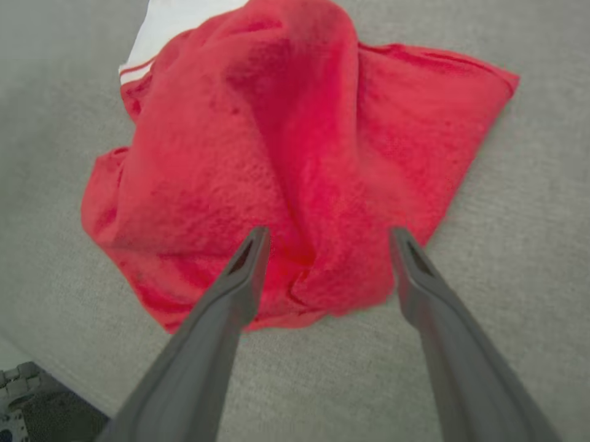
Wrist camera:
What's the distance to the garment @ (278, 142) from the camera position? Reply in plain English.
From where the picture was taken, the garment @ (278, 142) is about 0.142 m away.
Which is farther from the spot the photo was taken from, pixel (80, 148) or pixel (136, 245)? Reply in plain English.
Of pixel (80, 148) and pixel (136, 245), the one farther from the camera is pixel (80, 148).
Hey, which is nearer the camera, pixel (383, 34) or pixel (338, 390)? Reply in plain English.
Between pixel (383, 34) and pixel (338, 390), the one closer to the camera is pixel (338, 390).
Which one is deeper in the image, pixel (293, 142) or pixel (55, 355)? Reply in plain English.
Of pixel (55, 355) and pixel (293, 142), the more distant from the viewpoint is pixel (55, 355).
Can you tell how far pixel (330, 54) is from the camera? Reply in plain English.
Seen from the camera, pixel (330, 54) lies at a depth of 0.152 m.
How far is it from pixel (293, 142) over to the garment @ (278, 142)? Reply in plain English.
Straight-line distance, pixel (293, 142) to the garment @ (278, 142): 0.007 m.
